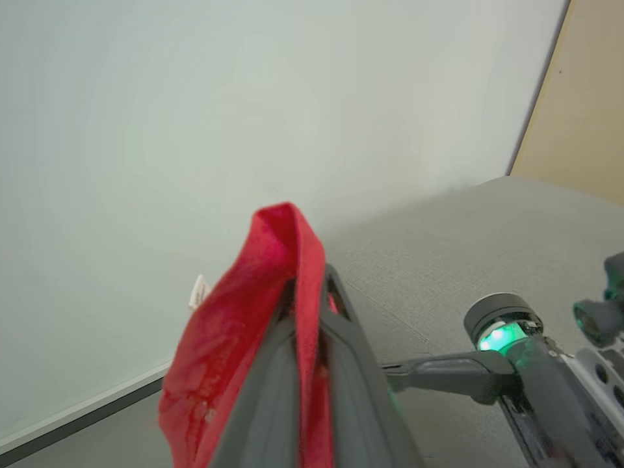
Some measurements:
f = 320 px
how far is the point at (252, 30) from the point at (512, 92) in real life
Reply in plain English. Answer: distance from the point at (512, 92) to the point at (252, 30) is roughly 1.162 m
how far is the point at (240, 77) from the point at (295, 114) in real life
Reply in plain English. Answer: distance from the point at (295, 114) to the point at (240, 77) is roughly 0.140 m
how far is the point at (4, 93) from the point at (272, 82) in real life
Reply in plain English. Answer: distance from the point at (272, 82) to the point at (4, 93) is roughly 0.400 m
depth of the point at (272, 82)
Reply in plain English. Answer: The camera is separated from the point at (272, 82) by 0.603 m.
